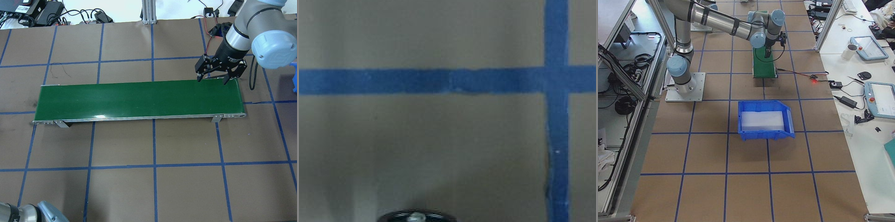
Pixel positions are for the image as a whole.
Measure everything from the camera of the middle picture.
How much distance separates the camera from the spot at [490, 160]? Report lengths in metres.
0.182m.
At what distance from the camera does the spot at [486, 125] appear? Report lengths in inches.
7.1in.
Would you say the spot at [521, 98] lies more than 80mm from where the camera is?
Yes.
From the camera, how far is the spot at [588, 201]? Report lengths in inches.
7.4in.
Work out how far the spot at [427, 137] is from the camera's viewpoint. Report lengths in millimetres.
179mm.
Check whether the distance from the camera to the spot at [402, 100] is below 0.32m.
Yes.
